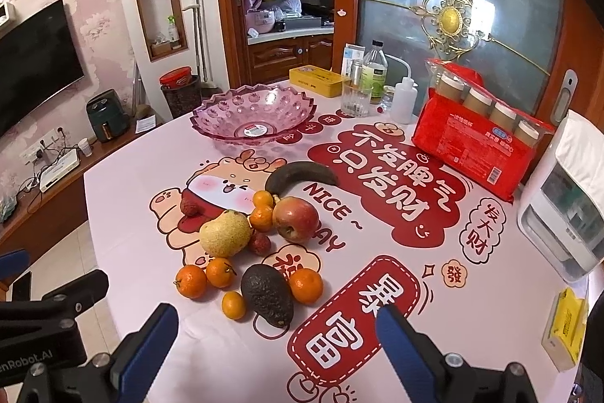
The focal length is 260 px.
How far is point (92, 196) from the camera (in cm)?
47.9
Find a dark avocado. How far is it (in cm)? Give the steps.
Pixel: (265, 289)
Opposite edges: (243, 274), (293, 312)
Apparent size = sqrt((293 - 243)^2 + (312 - 274)^2) = 63 px
Actual size: about 7.5 cm
Distance = focal length * actual size / apparent size = 260 * 7.5 / 63 = 31.0 cm
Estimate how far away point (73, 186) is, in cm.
120.2
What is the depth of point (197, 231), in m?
0.404
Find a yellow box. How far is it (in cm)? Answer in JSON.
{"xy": [323, 82], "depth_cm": 65.5}
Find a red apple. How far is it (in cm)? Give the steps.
Pixel: (296, 217)
Opposite edges: (274, 207), (315, 231)
Apparent size = sqrt((315 - 274)^2 + (231 - 207)^2) = 48 px
Actual size: about 6.5 cm
Distance = focal length * actual size / apparent size = 260 * 6.5 / 48 = 35.2 cm
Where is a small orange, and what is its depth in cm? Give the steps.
Pixel: (305, 282)
Opposite edges: (300, 268), (313, 303)
Apparent size = sqrt((313 - 300)^2 + (303 - 268)^2) = 37 px
Actual size: about 4.6 cm
Distance = focal length * actual size / apparent size = 260 * 4.6 / 37 = 32.3 cm
